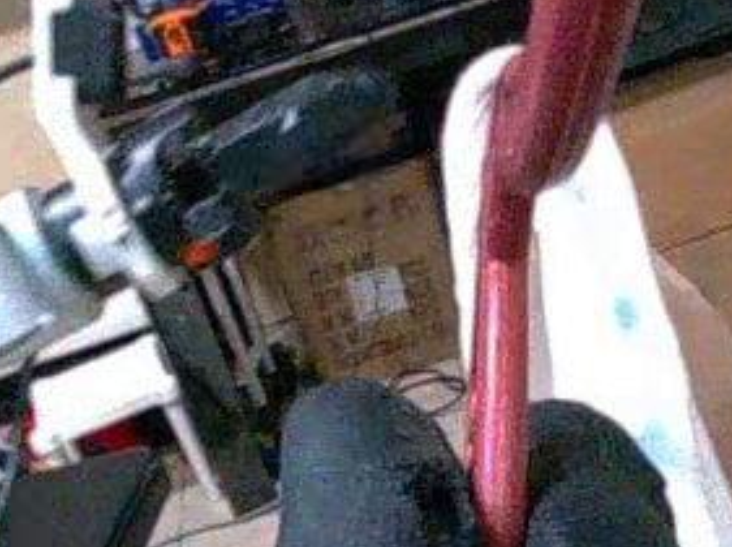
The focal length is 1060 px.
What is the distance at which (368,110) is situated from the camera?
0.362 metres

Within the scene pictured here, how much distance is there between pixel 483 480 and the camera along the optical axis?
0.250 feet

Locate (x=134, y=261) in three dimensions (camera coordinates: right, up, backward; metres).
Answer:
(-0.086, 0.004, -0.391)

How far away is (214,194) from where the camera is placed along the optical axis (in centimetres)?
37.9

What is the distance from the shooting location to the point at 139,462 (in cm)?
113.2

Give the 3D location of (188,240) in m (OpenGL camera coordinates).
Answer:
(-0.064, 0.012, -0.382)

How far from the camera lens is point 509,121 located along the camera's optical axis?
0.242 feet

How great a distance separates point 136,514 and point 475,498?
1.051 m

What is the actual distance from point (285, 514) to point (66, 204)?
34.5 cm

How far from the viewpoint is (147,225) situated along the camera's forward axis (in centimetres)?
38.1

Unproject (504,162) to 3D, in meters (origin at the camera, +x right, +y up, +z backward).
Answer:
(0.010, 0.008, -0.074)

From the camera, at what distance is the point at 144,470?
1120 mm

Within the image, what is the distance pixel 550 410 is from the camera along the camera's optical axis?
90 mm

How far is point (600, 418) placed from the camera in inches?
3.43
